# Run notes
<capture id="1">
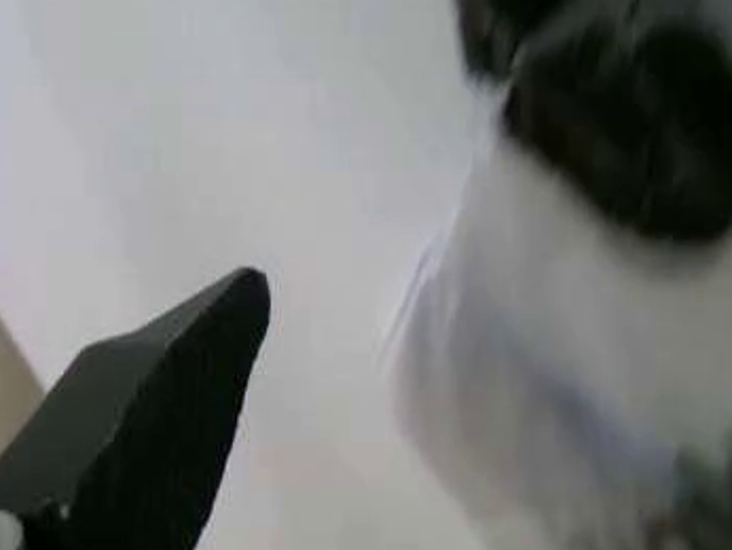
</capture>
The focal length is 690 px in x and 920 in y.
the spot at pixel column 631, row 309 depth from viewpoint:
8.0 inches
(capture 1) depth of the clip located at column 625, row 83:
6.0 inches
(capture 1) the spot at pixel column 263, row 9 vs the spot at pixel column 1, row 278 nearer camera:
the spot at pixel column 263, row 9
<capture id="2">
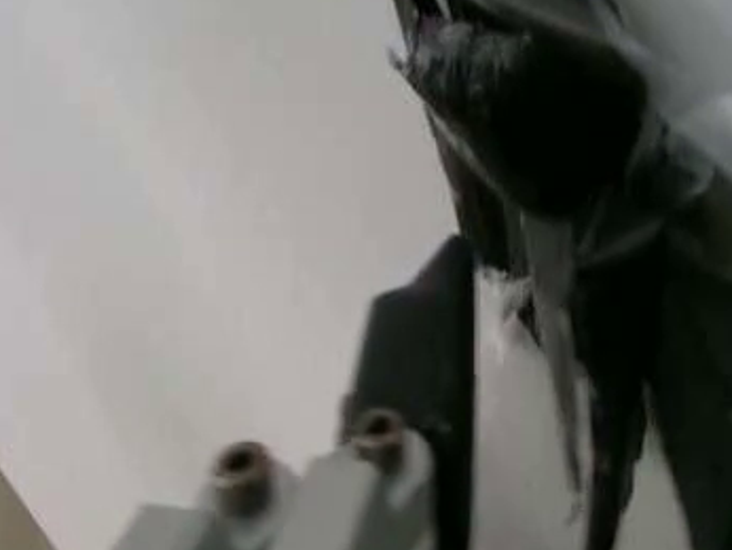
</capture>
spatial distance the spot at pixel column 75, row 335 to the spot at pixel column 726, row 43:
15.4 inches
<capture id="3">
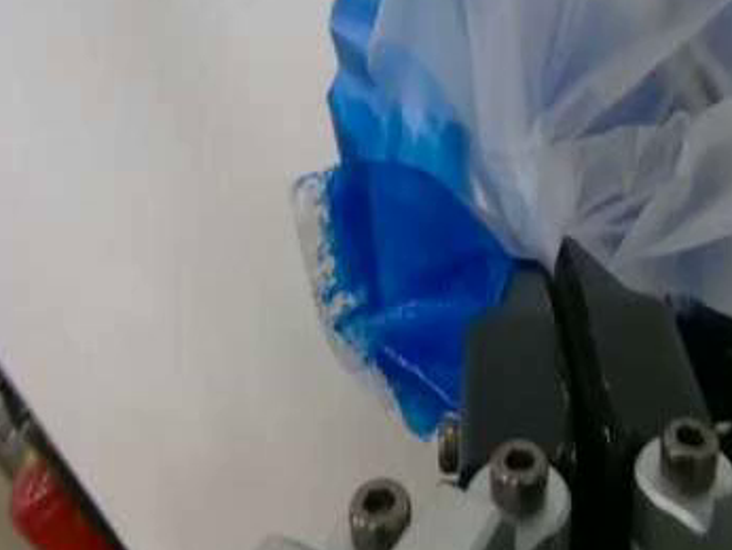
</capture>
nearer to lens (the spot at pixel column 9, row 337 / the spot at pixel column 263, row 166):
the spot at pixel column 263, row 166
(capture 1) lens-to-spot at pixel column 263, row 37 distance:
11.0 inches
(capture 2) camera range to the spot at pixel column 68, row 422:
20.4 inches
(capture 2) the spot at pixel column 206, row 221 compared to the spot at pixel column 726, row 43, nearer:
the spot at pixel column 726, row 43
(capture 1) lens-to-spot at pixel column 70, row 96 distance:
17.3 inches
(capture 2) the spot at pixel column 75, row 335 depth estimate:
16.7 inches
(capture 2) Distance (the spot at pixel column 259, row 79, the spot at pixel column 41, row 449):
19.3 inches
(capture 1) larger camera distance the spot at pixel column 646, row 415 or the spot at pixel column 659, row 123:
the spot at pixel column 646, row 415
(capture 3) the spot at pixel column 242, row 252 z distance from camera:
21.1 inches
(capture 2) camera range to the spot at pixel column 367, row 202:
7.6 inches
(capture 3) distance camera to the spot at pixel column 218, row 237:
21.3 inches
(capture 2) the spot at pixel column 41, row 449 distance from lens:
24.0 inches
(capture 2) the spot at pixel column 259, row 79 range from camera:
8.0 inches
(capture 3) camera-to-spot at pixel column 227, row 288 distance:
22.2 inches
